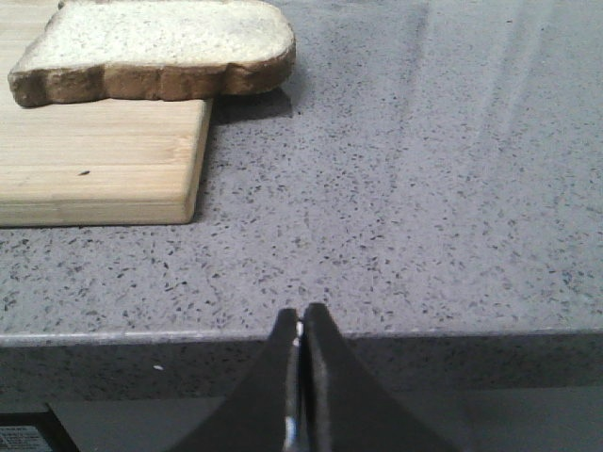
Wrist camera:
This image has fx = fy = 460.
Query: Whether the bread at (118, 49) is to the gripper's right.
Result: no
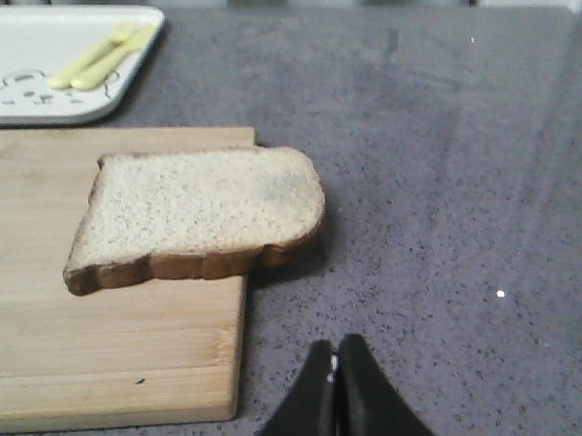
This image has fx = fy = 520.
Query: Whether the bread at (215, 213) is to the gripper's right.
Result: no
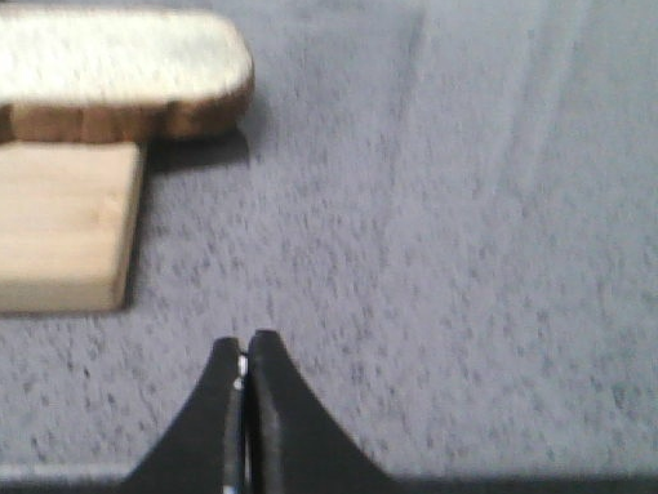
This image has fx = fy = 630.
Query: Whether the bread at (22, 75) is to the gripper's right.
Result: no
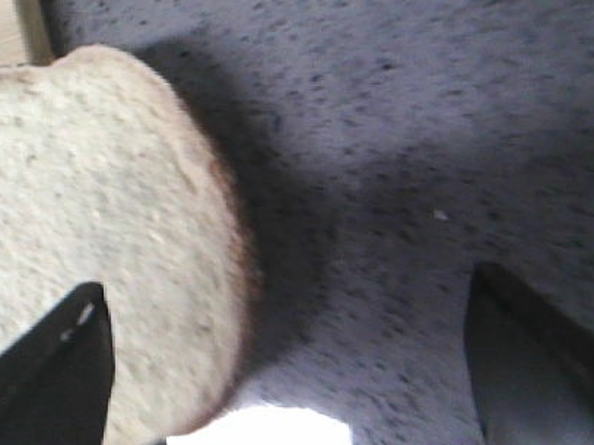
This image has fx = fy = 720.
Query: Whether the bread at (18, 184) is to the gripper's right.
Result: no
